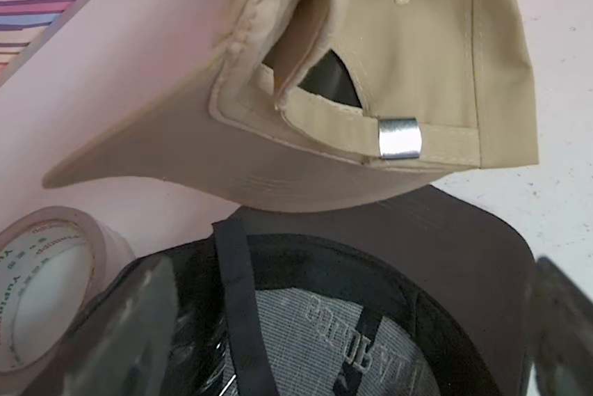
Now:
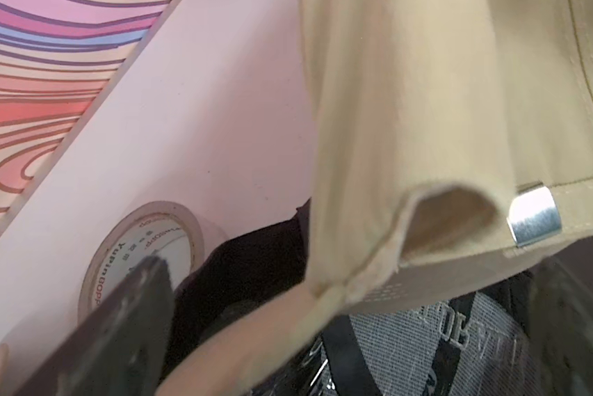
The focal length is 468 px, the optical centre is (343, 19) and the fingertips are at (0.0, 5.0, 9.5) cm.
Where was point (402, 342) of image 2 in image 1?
[306, 364]
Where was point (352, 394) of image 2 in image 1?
out of view
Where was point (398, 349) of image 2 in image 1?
[302, 371]
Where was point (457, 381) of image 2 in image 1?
out of view
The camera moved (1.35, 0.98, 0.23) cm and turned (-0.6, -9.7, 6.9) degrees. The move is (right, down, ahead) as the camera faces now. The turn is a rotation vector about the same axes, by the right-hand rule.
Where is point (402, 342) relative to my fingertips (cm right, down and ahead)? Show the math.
In image 1: (306, 364)
Lens distortion: small, but non-square pixels can throw off triangulation
Depth by eye ≈ 27.3 cm
Right of the camera ≈ 3.4 cm
Down from the camera ≈ 17.7 cm
From the fingertips = (right, down, depth) - fingertips = (3.4, 17.7, 27.3) - (0.0, 5.0, 9.5) = (3.4, 12.7, 17.8) cm
Between the fingers? no
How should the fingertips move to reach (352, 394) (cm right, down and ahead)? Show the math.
In image 1: out of view, so can't triangulate
Depth by eye ≈ 20.1 cm
Right of the camera ≈ 0.4 cm
Down from the camera ≈ 15.1 cm
From the fingertips = (right, down, depth) - fingertips = (0.4, 15.1, 20.1) - (0.0, 5.0, 9.5) = (0.4, 10.1, 10.6) cm
Between the fingers? no
